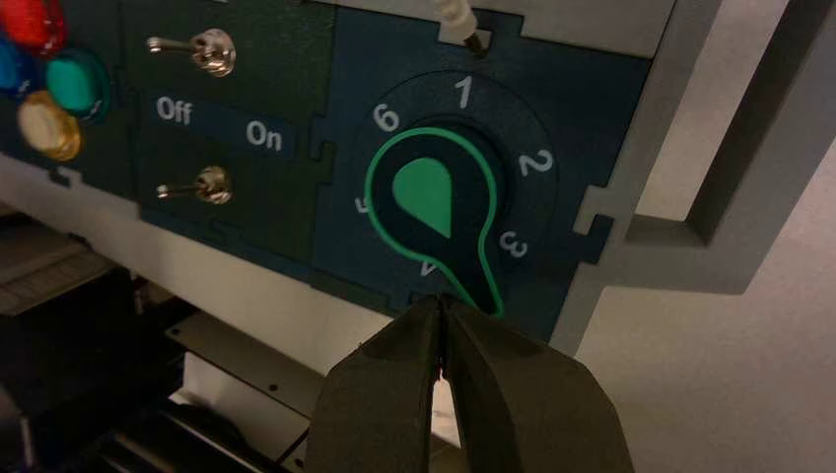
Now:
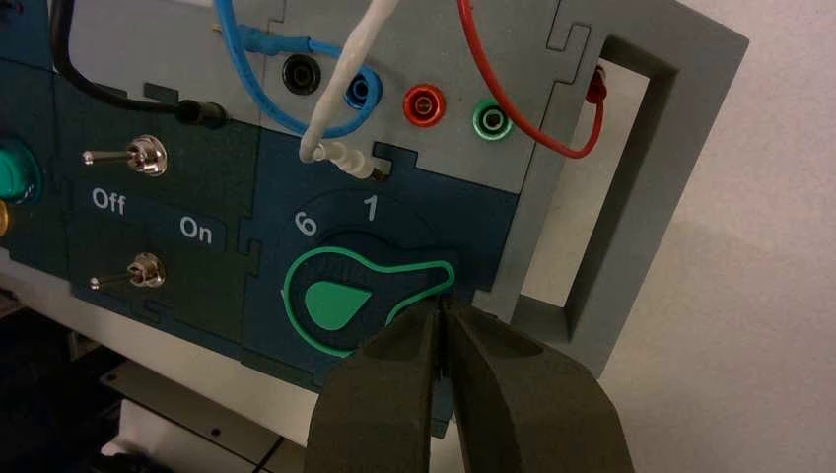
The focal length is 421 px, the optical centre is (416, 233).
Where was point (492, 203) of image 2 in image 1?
[615, 73]
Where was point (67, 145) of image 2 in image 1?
[133, 51]
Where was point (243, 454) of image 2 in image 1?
[298, 408]
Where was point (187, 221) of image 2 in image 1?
[255, 126]
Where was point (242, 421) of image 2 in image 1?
[297, 378]
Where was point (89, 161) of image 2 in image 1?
[155, 48]
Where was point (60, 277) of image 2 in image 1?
[128, 199]
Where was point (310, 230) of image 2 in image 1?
[390, 125]
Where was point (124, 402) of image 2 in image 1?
[187, 355]
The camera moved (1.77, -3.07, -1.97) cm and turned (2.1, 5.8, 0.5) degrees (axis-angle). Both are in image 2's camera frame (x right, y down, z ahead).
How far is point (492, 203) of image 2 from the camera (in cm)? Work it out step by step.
Match in image 1: (615, 73)
Lens distortion: small
With the camera's turn undone = (615, 73) rotated by (-2.1, -5.8, -0.5) degrees = (562, 95)
Disparity in y = 95 - 203 = -108 px
Pixels from centre = 95 - 233 = -138 px
Depth = (focal length * move down - pixels from centre * move ahead) / disparity = (421 * (-3.07) - (-138) * (-1.97)) / (-108) = (-1292.47 - 271.86) / (-108) = -1564.33 / (-108) = 14.5 cm
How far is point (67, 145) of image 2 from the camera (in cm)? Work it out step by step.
Match in image 1: (133, 51)
Lens distortion: small
With the camera's turn undone = (133, 51) rotated by (-2.1, -5.8, -0.5) degrees = (70, 59)
Disparity in y = 59 - 145 = -86 px
Pixels from centre = 59 - 233 = -174 px
Depth = (focal length * move down - pixels from centre * move ahead) / disparity = (421 * (-3.07) - (-174) * (-1.97)) / (-86) = (-1292.47 - 342.78) / (-86) = -1635.25 / (-86) = 19.0 cm
